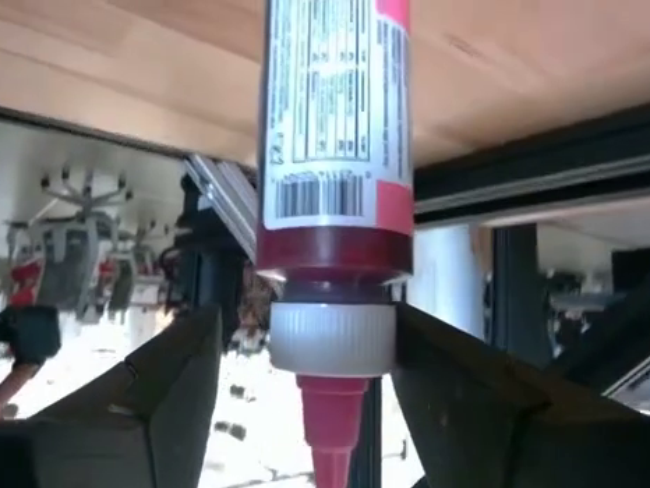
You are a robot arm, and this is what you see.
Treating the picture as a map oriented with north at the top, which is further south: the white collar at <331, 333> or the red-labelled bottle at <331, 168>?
the white collar
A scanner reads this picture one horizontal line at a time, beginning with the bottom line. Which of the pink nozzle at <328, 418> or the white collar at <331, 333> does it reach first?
the pink nozzle
